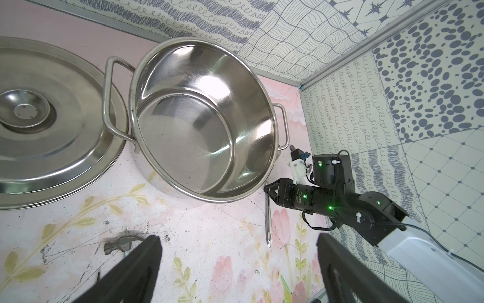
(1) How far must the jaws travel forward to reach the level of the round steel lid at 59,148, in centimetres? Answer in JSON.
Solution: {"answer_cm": 18.5}
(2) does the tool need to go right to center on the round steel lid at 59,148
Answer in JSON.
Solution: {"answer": false}
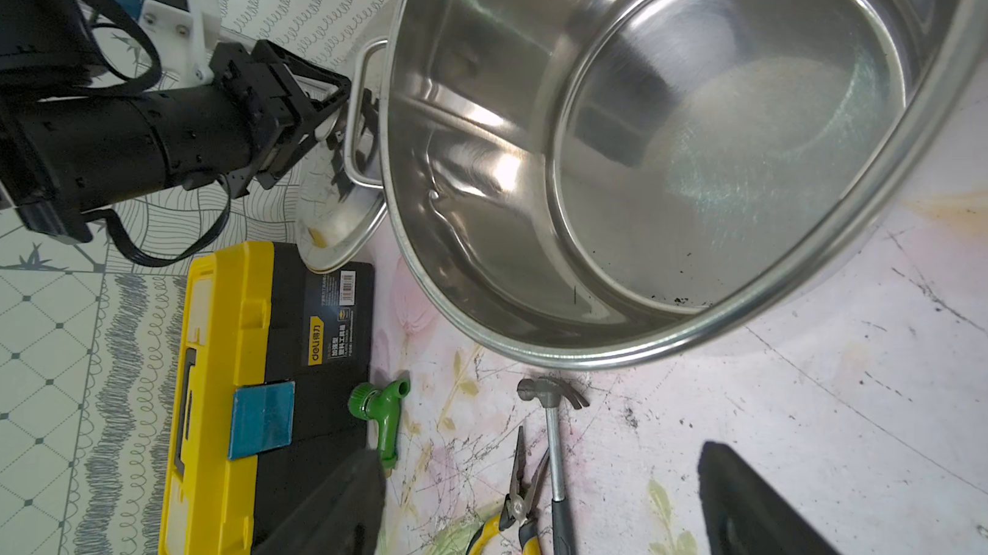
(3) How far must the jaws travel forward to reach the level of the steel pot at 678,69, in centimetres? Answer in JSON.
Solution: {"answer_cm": 26.7}
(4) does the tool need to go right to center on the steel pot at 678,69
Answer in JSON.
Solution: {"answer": true}
